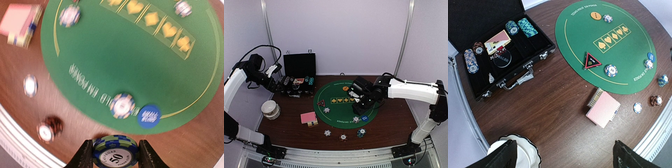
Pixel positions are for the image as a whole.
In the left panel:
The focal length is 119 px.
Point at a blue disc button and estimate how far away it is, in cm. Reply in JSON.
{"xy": [149, 116], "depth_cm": 22.1}
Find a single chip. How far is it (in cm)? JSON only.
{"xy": [122, 105], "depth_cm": 20.5}
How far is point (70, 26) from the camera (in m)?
0.213
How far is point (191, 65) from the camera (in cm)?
22.8
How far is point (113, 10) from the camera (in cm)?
21.7
